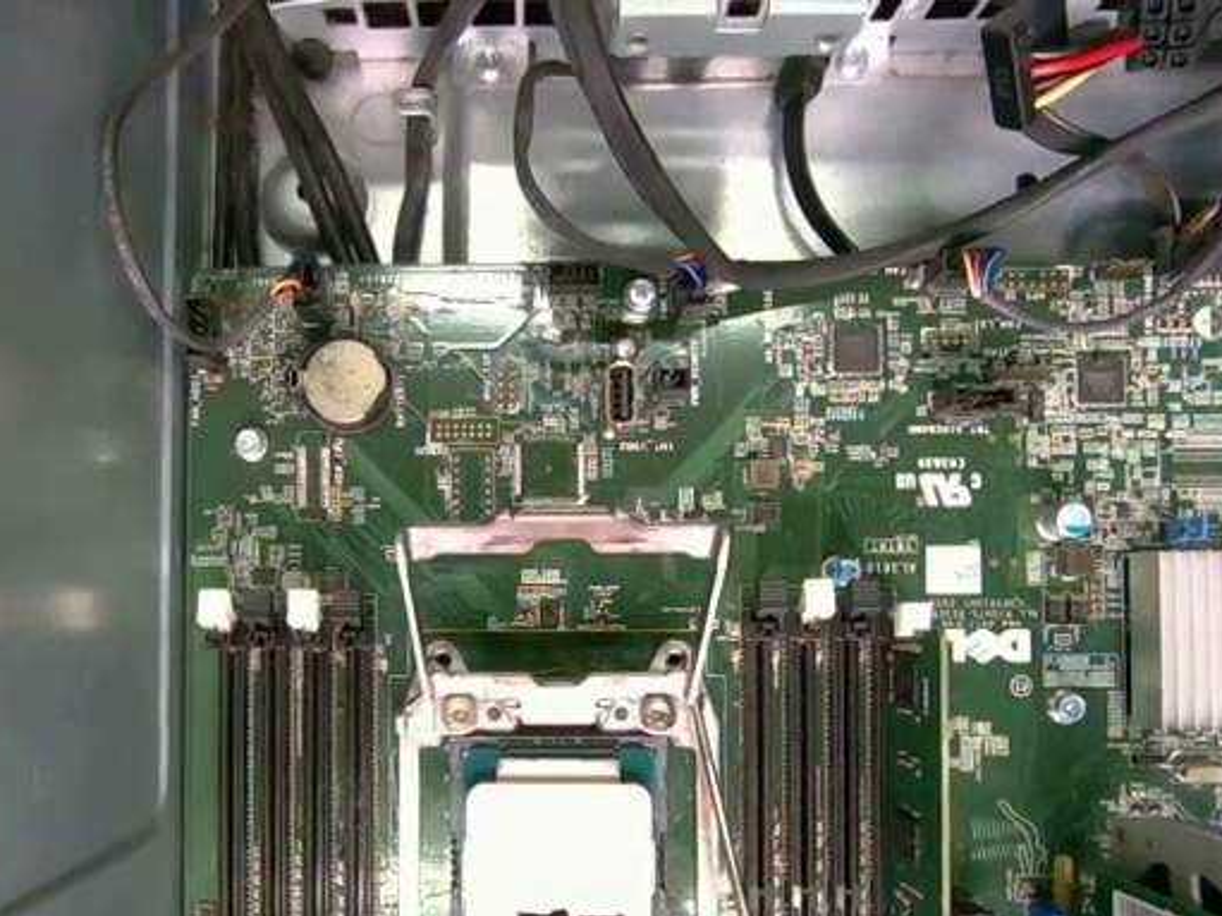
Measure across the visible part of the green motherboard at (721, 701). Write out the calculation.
Real size ≈ 22.6 cm
Edge pixels: (188, 690), (1135, 711)
Size in the image = √((1135 - 188)² + (711 - 690)²) = 947 px
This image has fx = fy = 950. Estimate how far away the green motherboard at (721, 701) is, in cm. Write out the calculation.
Distance = focal length · real size / size in the image = 950 · 22.6 / 947 = 22.7 cm
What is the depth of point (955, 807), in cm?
22.3
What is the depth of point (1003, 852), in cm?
22.3
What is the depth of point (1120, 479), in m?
0.22
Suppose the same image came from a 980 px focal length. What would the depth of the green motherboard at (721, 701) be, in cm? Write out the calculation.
Distance = focal length · real size / size in the image = 980 · 22.6 / 947 = 23.4 cm
